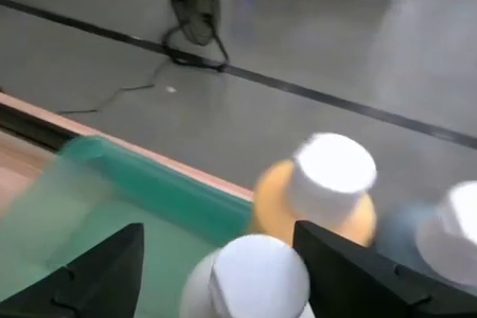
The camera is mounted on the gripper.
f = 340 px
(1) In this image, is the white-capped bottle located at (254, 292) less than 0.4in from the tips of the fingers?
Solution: No.
